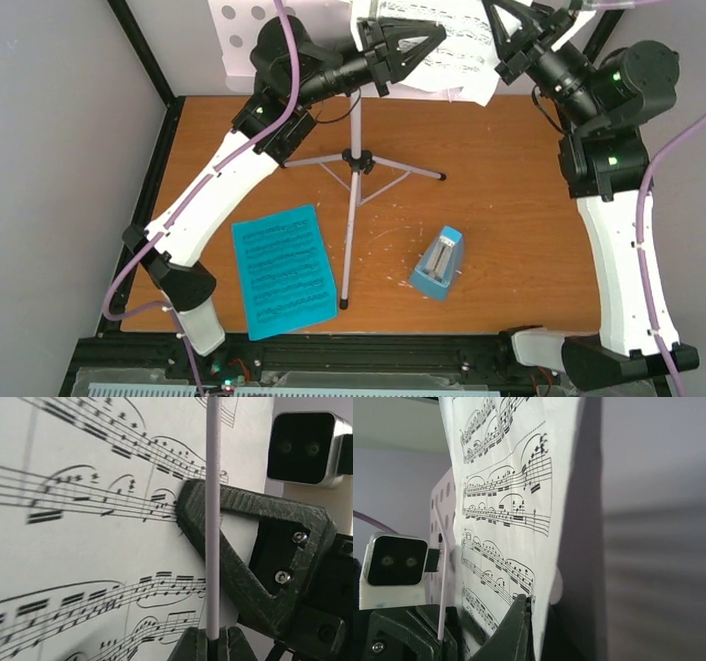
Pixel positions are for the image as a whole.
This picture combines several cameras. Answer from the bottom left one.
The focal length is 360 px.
> please estimate depth for point (x=301, y=531)
Answer in metres.
0.161 metres or so.
> Looking at this photo, what's the depth of point (x=349, y=408) (metres)?
Around 0.563 metres.
> Please compute the straight-line distance between point (x=301, y=531) and point (x=71, y=469). Answer in metres.
It comes to 0.111 metres.
